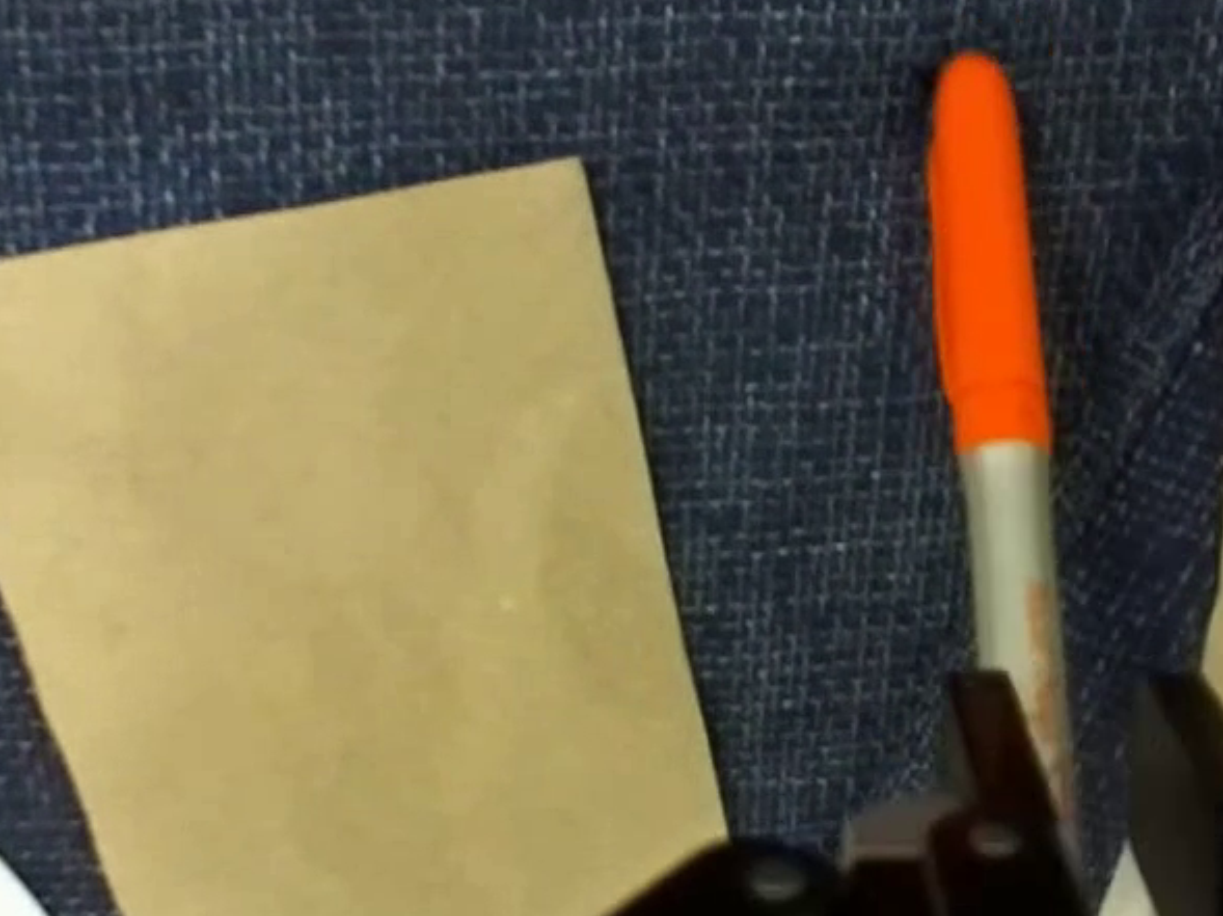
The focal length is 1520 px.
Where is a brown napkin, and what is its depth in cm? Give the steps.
Pixel: (289, 410)
Edge pixels: (47, 713), (664, 571)
Apparent span = √((664 - 47)² + (713 - 571)²) = 633 px
Physical span ≈ 10.5 cm
Depth = focal length · physical span / apparent span = 1520 · 10.5 / 633 = 25.2 cm
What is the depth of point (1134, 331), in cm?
24.1
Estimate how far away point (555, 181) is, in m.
0.23
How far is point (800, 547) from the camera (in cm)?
25.1
